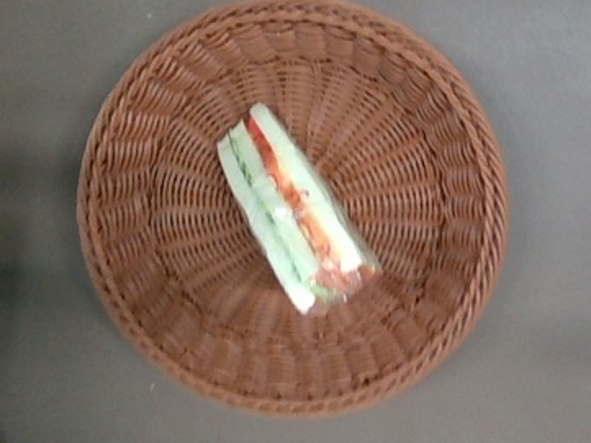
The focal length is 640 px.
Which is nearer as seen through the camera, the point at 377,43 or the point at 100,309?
the point at 377,43

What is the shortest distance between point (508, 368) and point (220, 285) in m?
0.24

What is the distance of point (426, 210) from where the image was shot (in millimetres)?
469

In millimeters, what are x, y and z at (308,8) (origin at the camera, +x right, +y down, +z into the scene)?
(9, -135, 403)

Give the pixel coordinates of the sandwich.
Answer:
[293, 211]

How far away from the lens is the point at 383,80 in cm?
44.5

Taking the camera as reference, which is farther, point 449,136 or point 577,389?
point 577,389

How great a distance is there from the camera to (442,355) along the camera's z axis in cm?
44.4

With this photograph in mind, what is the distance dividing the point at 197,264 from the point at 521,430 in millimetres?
300

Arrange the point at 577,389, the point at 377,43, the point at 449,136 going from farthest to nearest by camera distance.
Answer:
the point at 577,389
the point at 449,136
the point at 377,43

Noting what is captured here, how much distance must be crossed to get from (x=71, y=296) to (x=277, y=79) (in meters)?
0.24

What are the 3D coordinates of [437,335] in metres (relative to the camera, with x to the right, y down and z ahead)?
(0.101, 0.081, 0.444)

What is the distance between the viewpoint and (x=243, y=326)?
0.50 meters

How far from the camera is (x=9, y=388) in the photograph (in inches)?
21.12

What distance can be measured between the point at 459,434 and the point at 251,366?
18.7 centimetres

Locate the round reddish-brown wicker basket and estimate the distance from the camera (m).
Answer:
(174, 107), 0.459 m

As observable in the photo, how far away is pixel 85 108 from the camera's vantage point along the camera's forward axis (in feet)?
1.59

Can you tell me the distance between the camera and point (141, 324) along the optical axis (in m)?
0.46

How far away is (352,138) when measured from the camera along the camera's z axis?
457 mm
